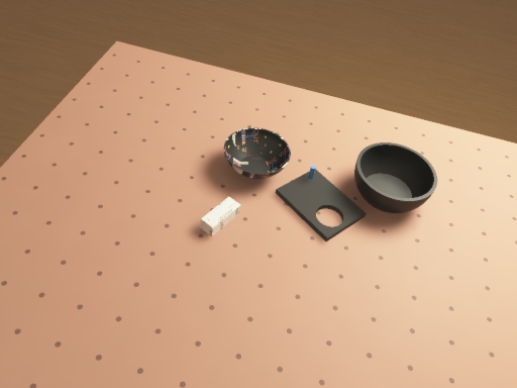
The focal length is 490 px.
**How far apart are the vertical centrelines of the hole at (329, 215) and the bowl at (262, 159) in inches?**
approx. 5.4 inches

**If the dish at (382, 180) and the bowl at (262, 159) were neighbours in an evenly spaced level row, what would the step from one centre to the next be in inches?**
approx. 7.9 inches

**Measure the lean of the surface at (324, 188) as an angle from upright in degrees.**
approx. 90 degrees

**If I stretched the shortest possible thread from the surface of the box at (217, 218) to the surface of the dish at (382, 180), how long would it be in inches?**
approx. 6.7 inches

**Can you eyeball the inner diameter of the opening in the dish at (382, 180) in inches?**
approx. 4.2 inches

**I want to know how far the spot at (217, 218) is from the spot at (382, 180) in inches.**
approx. 10.6 inches

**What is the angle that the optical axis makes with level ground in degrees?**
approx. 48 degrees

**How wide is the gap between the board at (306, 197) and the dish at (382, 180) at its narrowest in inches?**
approx. 0.6 inches

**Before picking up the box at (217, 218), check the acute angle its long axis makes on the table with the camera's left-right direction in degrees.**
approx. 51 degrees

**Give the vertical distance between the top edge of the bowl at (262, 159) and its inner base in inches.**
approx. 1.3 inches

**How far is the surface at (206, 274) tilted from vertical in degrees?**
approx. 90 degrees

